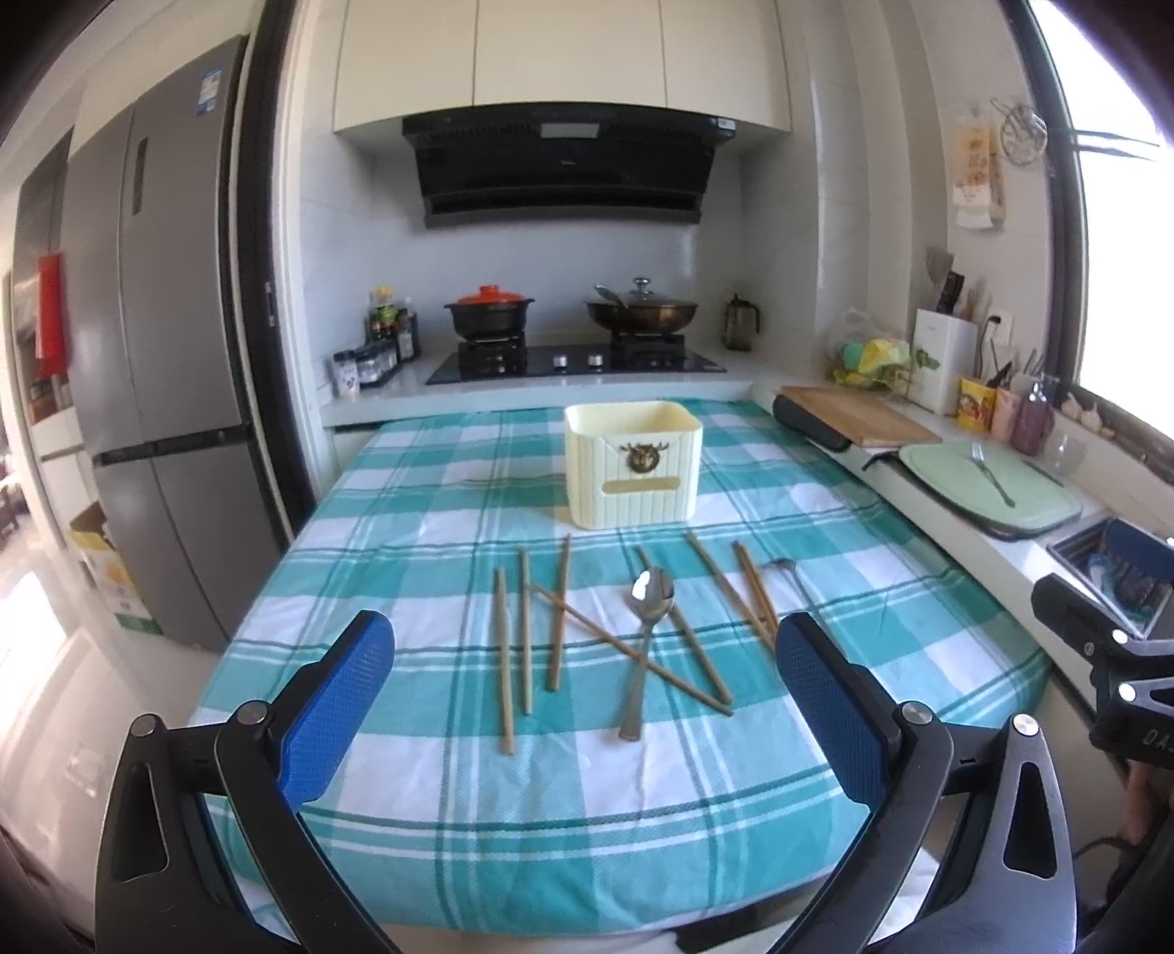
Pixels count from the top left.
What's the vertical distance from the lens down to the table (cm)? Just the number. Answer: 30.0
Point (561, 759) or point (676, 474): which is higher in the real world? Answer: point (676, 474)
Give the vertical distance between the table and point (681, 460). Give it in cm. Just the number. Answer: 8.4
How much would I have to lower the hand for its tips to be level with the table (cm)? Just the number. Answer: 21.0
